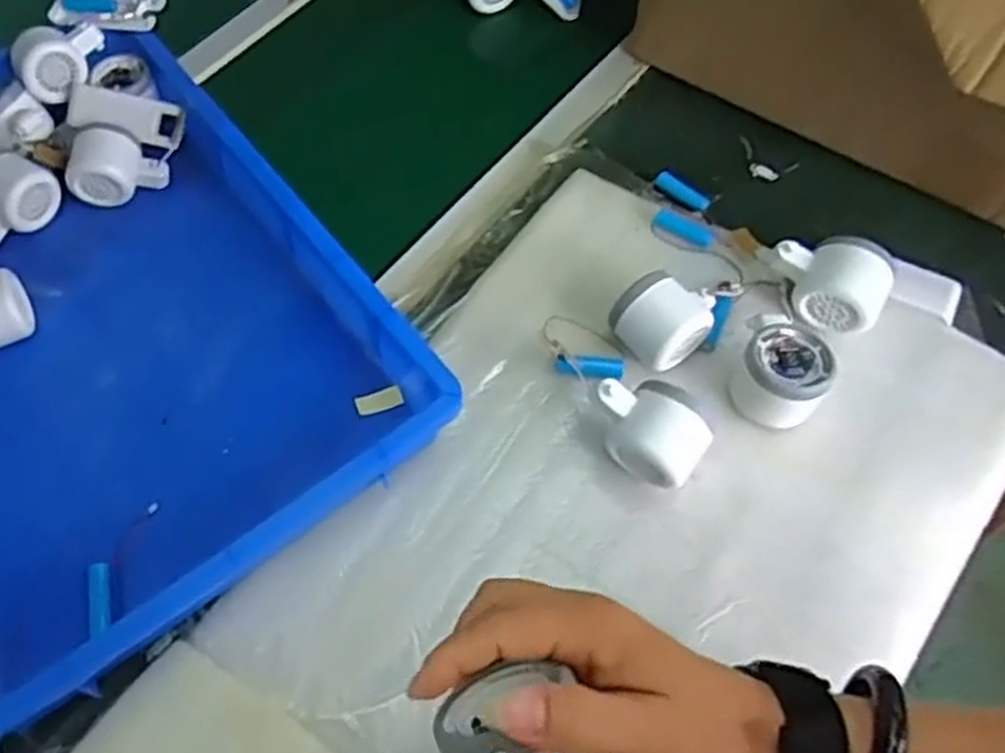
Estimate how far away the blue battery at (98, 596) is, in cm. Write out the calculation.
Edges: (98, 562), (100, 636)
Physical size ≈ 4.9 cm
Size in the image = sqrt((100 - 98)^2 + (636 - 562)^2) = 74 px
Focal length ≈ 840 px
Depth = focal length * physical size / size in the image = 840 * 4.9 / 74 = 55.6 cm
